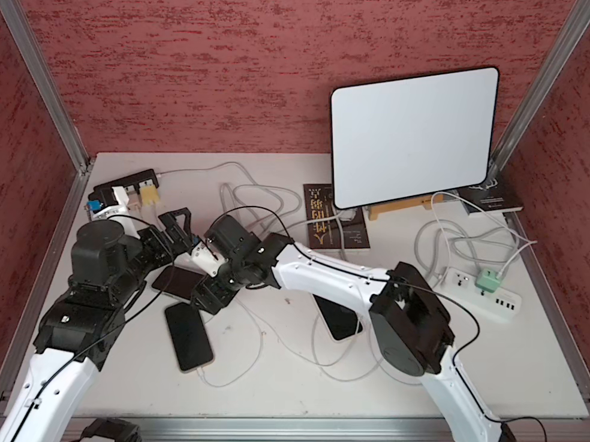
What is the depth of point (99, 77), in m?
1.064
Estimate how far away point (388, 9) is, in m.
0.928
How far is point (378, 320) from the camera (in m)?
0.543
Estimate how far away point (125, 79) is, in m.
1.067
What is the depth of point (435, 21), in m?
0.950
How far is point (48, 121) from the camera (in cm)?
110.9
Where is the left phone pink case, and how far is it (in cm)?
(184, 318), 92.9 cm
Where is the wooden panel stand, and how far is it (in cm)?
(374, 212), 108.2 cm
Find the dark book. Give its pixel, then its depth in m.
(331, 227), 1.077 m
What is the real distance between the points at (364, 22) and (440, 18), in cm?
16.3
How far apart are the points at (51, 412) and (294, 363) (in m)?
0.522
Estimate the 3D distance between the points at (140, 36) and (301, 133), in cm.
47.8
